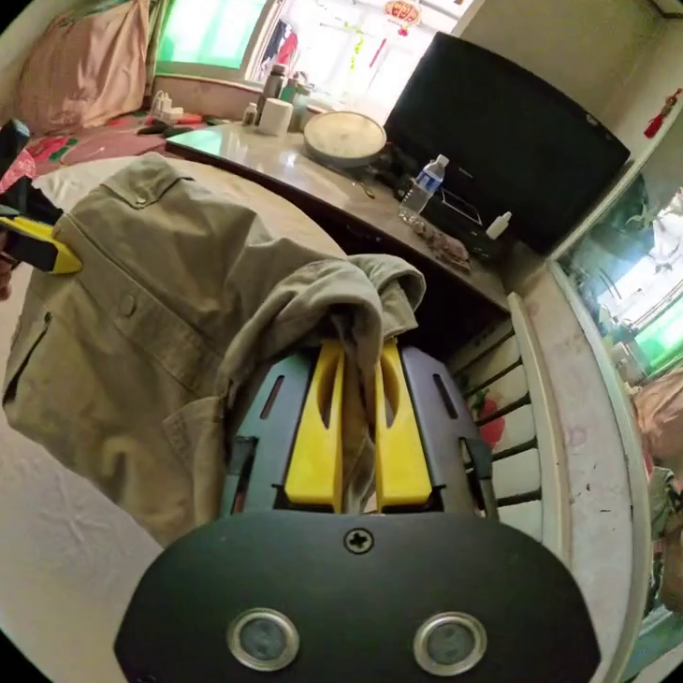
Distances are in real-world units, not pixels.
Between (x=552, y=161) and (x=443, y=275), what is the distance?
0.56m

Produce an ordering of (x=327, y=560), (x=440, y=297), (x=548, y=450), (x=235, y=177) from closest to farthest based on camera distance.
(x=327, y=560), (x=548, y=450), (x=235, y=177), (x=440, y=297)

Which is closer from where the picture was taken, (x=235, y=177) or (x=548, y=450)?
(x=548, y=450)

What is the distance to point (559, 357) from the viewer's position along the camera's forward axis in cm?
54.1

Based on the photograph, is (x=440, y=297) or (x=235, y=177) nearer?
(x=235, y=177)

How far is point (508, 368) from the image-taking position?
64.7 cm

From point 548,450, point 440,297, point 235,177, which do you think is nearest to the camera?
point 548,450

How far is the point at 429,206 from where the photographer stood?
0.74m

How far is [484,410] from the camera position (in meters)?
0.67

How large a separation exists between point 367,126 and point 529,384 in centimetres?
101.5

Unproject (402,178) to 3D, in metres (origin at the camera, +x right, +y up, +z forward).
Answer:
(0.212, 0.579, 0.808)

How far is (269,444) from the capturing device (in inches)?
2.78

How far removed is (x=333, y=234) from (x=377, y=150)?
41.6 cm

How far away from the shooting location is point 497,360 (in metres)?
0.71

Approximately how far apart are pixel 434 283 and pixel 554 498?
24.24 inches

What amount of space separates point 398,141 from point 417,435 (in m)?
1.15

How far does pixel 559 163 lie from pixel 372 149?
631 mm

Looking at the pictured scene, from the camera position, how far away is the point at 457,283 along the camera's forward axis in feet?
2.28

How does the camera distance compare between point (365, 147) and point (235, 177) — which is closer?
point (235, 177)

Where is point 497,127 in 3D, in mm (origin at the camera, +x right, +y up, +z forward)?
(500, 700, 586)

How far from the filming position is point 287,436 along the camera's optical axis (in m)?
0.07

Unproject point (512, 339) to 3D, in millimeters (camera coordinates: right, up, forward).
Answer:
(507, 6, 678)

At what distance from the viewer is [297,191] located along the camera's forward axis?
605mm
